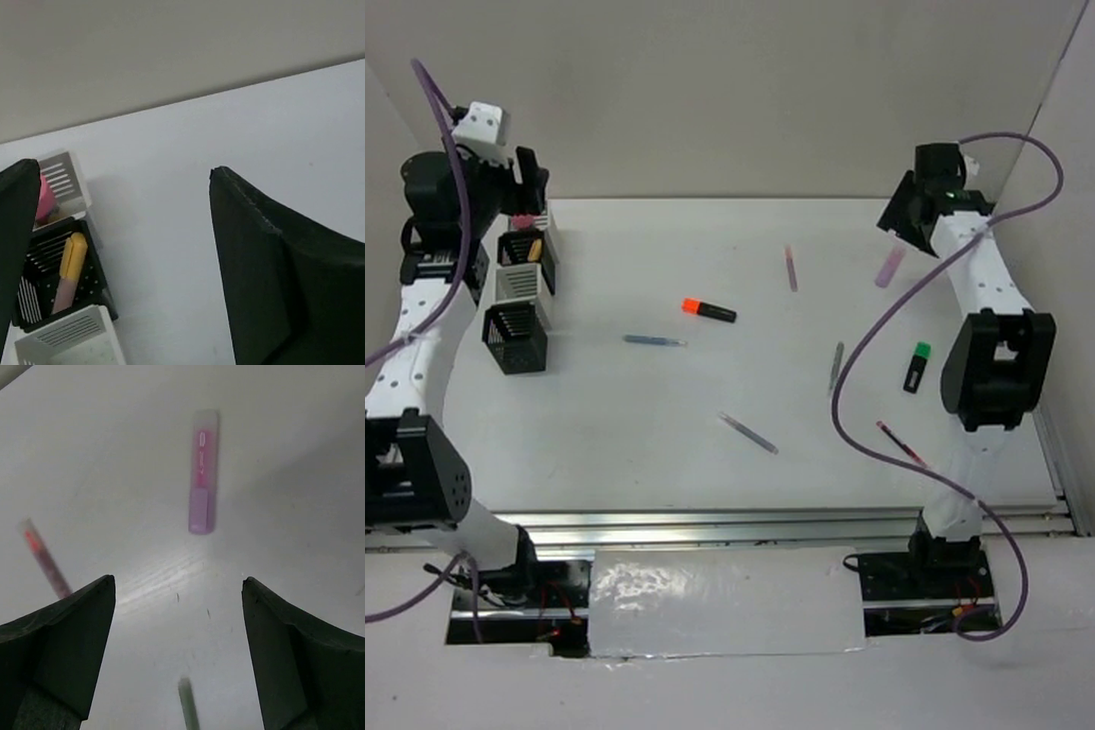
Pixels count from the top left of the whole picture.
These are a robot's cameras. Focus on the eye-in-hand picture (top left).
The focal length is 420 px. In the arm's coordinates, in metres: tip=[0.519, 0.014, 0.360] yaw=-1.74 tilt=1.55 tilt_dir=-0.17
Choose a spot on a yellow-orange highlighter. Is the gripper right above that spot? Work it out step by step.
Yellow-orange highlighter: at (69, 263)
Spot straight below the gripper: (164, 354)
Gap right in the image ≈ -0.086 m
Gap up in the image ≈ 0.065 m
Image right, in the arm's axes = (cos(yaw), sin(yaw)) = (cos(-1.74), sin(-1.74)) = (-0.168, -0.986)
Image up, in the arm's axes = (-sin(yaw), cos(yaw)) = (0.986, -0.168)
Move = gap right × image right + gap up × image up = -0.086 × (-0.168, -0.986) + 0.065 × (0.986, -0.168) = (0.079, 0.074) m
Goal = tip + move = (0.519, 0.014) + (0.079, 0.074) = (0.598, 0.088) m
Distance to move = √(0.079² + 0.074²) = 0.108 m
Lined up (within 0.02 m)? 0.108 ≥ 0.02, so no
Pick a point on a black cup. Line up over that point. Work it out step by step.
Black cup: at (41, 263)
Spot straight below the gripper: (164, 354)
Gap right in the image ≈ -0.125 m
Gap up in the image ≈ 0.079 m
Image right, in the arm's axes = (cos(yaw), sin(yaw)) = (cos(-1.74), sin(-1.74)) = (-0.168, -0.986)
Image up, in the arm's axes = (-sin(yaw), cos(yaw)) = (0.986, -0.168)
Move = gap right × image right + gap up × image up = -0.125 × (-0.168, -0.986) + 0.079 × (0.986, -0.168) = (0.099, 0.110) m
Goal = tip + move = (0.519, 0.014) + (0.099, 0.110) = (0.618, 0.124) m
Distance to move = √(0.099² + 0.110²) = 0.148 m
Lined up to begin with (within 0.02 m)? 0.148 ≥ 0.02, so no
